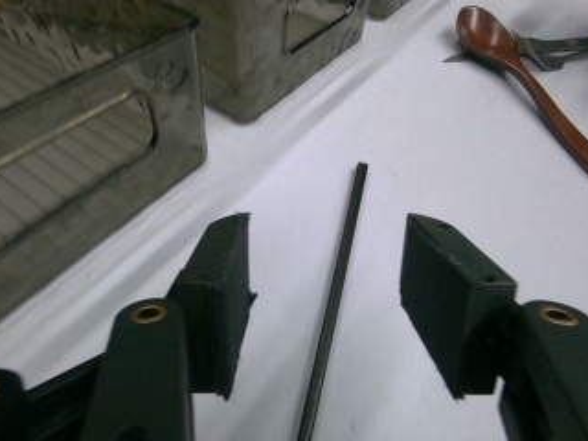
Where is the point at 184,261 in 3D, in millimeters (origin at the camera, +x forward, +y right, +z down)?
(183, -50, 19)

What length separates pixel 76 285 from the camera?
171mm

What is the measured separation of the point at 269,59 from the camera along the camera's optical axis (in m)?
0.23

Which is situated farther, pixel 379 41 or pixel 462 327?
pixel 379 41

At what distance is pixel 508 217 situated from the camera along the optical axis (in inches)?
8.51

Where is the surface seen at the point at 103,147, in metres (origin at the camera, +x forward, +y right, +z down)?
(0.218, -0.105, -0.040)

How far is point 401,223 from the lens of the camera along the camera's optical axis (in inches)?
8.18

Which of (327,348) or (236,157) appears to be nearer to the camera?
(327,348)

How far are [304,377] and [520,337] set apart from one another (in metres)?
0.10

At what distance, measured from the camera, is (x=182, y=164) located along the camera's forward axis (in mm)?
206

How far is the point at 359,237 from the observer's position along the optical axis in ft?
0.66

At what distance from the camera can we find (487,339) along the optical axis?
0.240ft

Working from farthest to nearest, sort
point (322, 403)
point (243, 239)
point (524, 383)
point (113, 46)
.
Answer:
point (113, 46), point (322, 403), point (243, 239), point (524, 383)

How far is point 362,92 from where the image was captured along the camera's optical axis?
27.6 centimetres

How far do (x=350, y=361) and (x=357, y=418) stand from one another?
2.1 centimetres

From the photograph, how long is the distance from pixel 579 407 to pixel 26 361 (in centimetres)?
17.4

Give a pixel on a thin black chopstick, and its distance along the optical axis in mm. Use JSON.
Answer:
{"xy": [337, 283], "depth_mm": 180}
